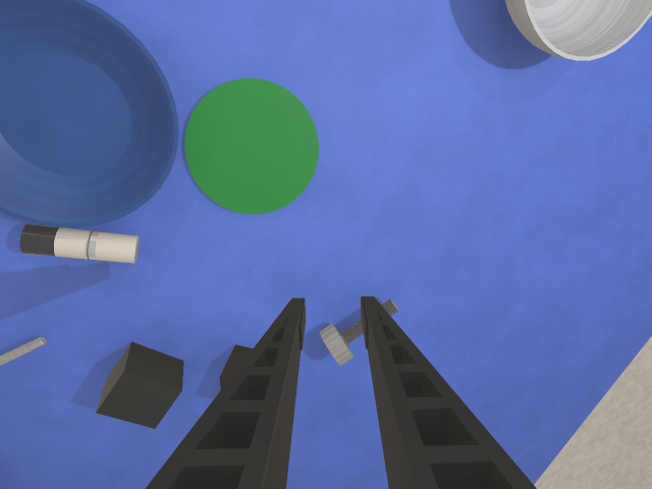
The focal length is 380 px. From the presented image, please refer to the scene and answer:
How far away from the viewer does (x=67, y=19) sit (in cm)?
22.3

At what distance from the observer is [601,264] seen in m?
0.477

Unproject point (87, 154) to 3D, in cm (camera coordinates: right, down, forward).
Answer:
(-16.5, -6.2, 26.0)

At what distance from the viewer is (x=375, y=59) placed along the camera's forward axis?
0.988 ft

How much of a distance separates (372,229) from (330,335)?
0.353 ft

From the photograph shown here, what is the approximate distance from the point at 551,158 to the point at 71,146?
430 millimetres

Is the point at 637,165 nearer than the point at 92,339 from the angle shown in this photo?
No

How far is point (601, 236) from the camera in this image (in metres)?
0.459

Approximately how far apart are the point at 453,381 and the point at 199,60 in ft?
1.450

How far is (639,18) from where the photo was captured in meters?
0.302

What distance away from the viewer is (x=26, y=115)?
24.3 centimetres

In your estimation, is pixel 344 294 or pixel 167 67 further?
pixel 344 294

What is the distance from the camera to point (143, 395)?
0.988 ft

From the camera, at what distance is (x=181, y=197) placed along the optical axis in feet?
0.963

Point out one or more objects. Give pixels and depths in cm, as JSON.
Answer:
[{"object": "bolt", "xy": [341, 339], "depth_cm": 35.1}, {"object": "plate", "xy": [78, 115], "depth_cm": 25.1}, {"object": "block", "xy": [142, 386], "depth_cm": 29.8}, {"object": "battery", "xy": [78, 243], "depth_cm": 26.4}, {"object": "coaster", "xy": [252, 146], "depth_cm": 29.2}]

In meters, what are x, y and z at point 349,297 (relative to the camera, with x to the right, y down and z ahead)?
(0.024, 0.054, 0.377)

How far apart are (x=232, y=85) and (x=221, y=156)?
0.052m

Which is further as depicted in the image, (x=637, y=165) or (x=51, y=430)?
(x=637, y=165)
